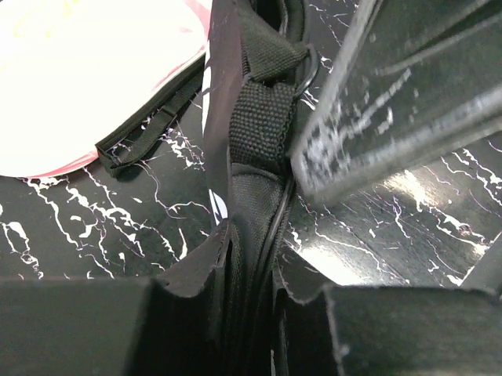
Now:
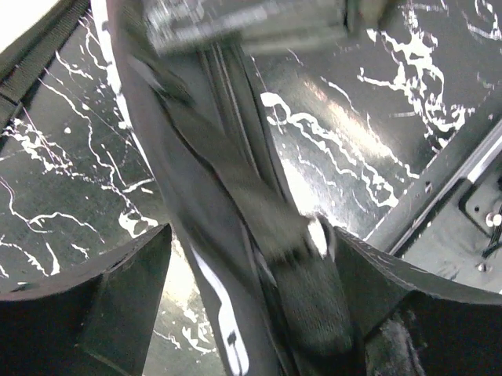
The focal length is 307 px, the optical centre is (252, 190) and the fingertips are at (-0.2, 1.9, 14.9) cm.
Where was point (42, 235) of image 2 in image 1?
[177, 221]
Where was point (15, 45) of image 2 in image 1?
[177, 78]
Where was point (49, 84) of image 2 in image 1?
[196, 103]
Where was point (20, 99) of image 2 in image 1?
[176, 112]
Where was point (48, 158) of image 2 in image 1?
[189, 157]
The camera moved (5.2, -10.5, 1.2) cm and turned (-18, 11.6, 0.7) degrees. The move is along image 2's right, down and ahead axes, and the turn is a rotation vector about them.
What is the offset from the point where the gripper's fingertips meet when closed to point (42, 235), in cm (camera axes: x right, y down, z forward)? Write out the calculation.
In image 1: (177, 221)
Lens distortion: small
Without the rotation = (177, 221) rotated by (18, -11.6, -0.7) degrees = (104, 123)
Disparity in y = 123 - 235 = -112 px
Pixels from centre = 123 - 190 = -67 px
Depth = (focal length × move down - pixels from centre × move ahead) / disparity = (307 × (-10.5) - (-67) × 1.2) / (-112) = (-3223.5 - (-80.4)) / (-112) = -3143.1 / (-112) = 28.1 cm
Right of the camera ≈ -19.5 cm
Down from the camera ≈ 4.1 cm
From the fingertips = (right, down, depth) - fingertips = (-19.5, 4.1, 28.1) - (-0.2, 1.9, 14.9) = (-19.3, 2.2, 13.2) cm
Would closing now pinch that exact spot? no
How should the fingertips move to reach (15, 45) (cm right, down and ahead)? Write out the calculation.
In image 1: (177, 78)
Lens distortion: small
Without the rotation = (177, 78) rotated by (18, -11.6, -0.7) degrees = (80, -66)
Disparity in y = -66 - 45 = -111 px
Pixels from centre = -66 - 190 = -256 px
Depth = (focal length × move down - pixels from centre × move ahead) / disparity = (307 × (-10.5) - (-256) × 1.2) / (-111) = (-3223.5 - (-307.2)) / (-111) = -2916.3 / (-111) = 26.3 cm
Right of the camera ≈ -20.6 cm
Down from the camera ≈ -12.6 cm
From the fingertips = (right, down, depth) - fingertips = (-20.6, -12.6, 26.3) - (-0.2, 1.9, 14.9) = (-20.4, -14.5, 11.4) cm
Would closing now pinch that exact spot? no
